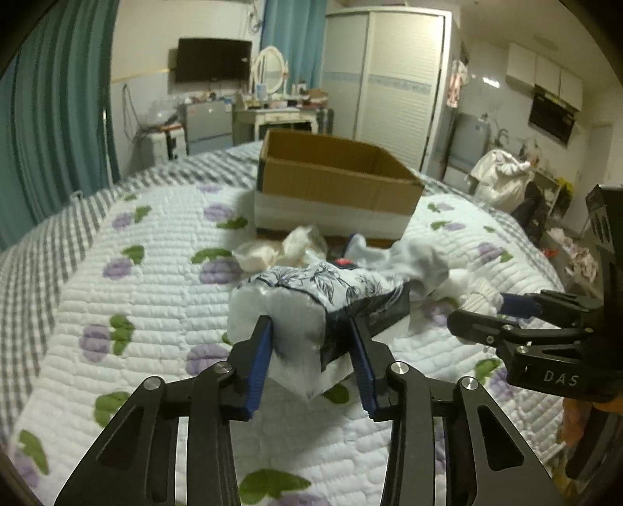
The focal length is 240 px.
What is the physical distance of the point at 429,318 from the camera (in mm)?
225

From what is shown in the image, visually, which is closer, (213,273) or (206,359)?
(206,359)

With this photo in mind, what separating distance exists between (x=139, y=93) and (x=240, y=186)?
5.948 ft

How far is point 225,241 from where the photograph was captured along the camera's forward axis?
0.964ft

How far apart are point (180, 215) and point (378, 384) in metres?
0.337

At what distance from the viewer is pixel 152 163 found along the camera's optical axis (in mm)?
1313

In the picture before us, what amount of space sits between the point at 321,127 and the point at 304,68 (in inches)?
30.89

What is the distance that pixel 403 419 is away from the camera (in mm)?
52

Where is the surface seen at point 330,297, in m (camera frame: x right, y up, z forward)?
(0.010, -0.017, 0.110)

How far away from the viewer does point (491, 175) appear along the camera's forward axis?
115.3 cm

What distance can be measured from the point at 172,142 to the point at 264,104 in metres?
0.929

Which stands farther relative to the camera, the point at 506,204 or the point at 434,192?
the point at 506,204

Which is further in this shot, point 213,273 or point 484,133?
point 484,133

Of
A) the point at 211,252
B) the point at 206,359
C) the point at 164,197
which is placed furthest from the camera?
the point at 164,197

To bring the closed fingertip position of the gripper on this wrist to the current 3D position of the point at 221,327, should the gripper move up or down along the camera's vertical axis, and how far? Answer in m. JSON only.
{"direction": "down", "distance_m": 0.026}

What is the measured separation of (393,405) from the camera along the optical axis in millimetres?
63

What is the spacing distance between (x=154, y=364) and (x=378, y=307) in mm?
193

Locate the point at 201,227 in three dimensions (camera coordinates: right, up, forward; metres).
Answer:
(-0.147, 0.046, 0.303)

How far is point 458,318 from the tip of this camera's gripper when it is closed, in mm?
99

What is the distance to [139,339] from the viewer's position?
0.179m

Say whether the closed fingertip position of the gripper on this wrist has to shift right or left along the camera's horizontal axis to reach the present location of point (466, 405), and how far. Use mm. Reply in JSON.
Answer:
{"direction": "right", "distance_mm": 49}

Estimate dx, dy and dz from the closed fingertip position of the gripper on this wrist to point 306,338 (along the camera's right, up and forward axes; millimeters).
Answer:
(-1, 0, -25)

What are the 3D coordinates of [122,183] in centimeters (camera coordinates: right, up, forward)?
(-39.8, 16.7, 37.8)

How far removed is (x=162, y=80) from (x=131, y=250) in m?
1.953

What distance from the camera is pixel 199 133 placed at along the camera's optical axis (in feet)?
4.754

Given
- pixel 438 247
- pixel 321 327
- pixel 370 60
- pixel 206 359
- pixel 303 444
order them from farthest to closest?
pixel 370 60, pixel 438 247, pixel 206 359, pixel 303 444, pixel 321 327

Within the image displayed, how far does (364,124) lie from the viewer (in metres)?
2.205
